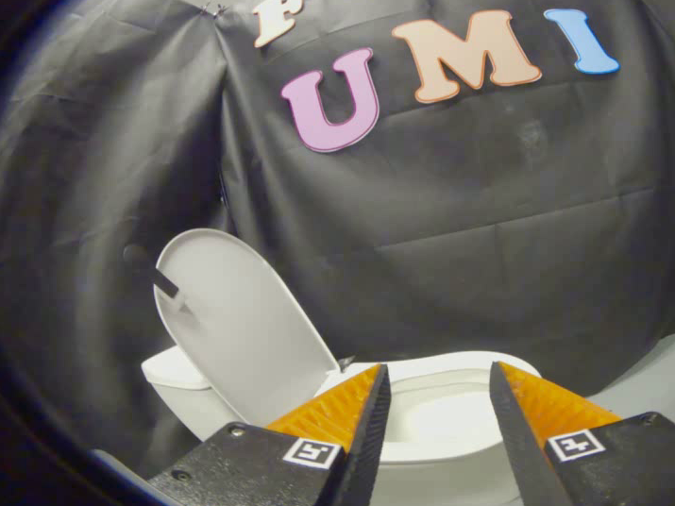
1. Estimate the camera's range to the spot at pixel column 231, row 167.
Looks like 0.841 m.
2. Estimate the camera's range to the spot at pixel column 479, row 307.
Looks like 0.636 m.
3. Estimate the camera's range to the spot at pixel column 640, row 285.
Looks like 0.447 m.
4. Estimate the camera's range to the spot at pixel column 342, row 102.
Looks like 0.725 m.
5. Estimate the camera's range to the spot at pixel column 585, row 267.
Looks like 0.510 m.
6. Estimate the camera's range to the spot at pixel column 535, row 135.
Looks like 0.521 m.
